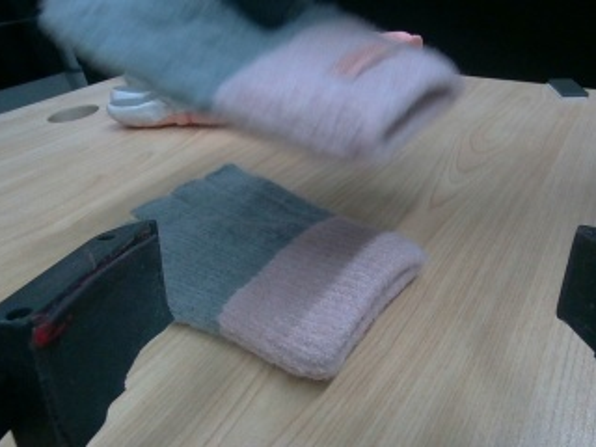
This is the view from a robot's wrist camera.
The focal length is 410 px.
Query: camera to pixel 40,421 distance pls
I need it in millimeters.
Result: About 61 mm
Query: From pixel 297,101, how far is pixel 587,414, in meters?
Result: About 0.135 m
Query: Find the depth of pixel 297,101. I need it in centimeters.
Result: About 11.8 cm
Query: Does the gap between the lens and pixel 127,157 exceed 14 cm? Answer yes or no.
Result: Yes
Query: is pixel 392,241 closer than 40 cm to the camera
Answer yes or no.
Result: Yes
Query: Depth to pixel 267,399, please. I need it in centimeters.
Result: About 14.3 cm
